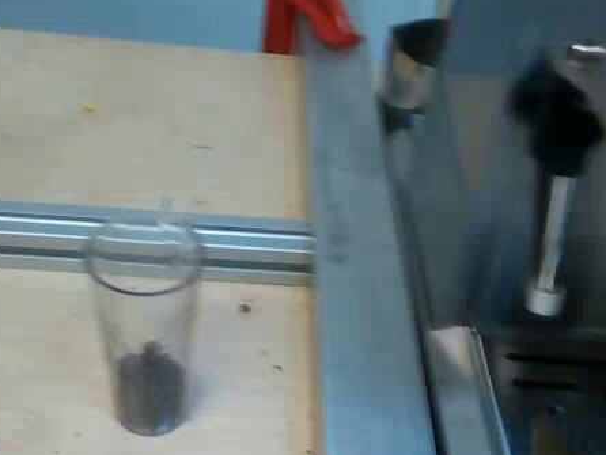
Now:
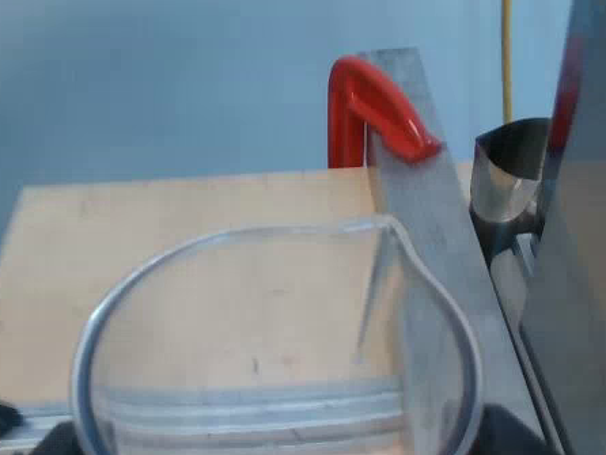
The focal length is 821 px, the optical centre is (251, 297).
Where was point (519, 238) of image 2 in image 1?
[414, 119]
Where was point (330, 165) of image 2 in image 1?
[262, 49]
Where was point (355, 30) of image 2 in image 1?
out of view
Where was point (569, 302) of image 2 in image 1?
[439, 153]
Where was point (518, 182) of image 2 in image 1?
[420, 70]
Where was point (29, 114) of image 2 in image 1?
out of view
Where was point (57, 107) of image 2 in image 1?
out of view
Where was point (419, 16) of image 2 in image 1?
out of view
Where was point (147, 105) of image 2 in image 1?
out of view
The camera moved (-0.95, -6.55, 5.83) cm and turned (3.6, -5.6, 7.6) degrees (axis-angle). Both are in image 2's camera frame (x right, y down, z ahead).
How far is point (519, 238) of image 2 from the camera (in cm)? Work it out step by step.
Match in image 1: (414, 119)
Lens distortion: small
Corrected for the turn = (414, 119) rotated by (-3.6, 5.6, -7.6) degrees = (474, 143)
Disparity in y = 143 − 238 = -95 px
Pixels from centre = 143 − 297 = -154 px
Depth = (focal length × move down − pixels from centre × move ahead) / disparity = (821 × (-6.55) − (-154) × 5.83) / (-95) = (-5377.55 − (-897.82)) / (-95) = -4479.73 / (-95) = 47.2 cm
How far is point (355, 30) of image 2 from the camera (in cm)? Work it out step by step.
Match in image 1: out of view, so can't triangulate
Depth ≈ 104.5 cm
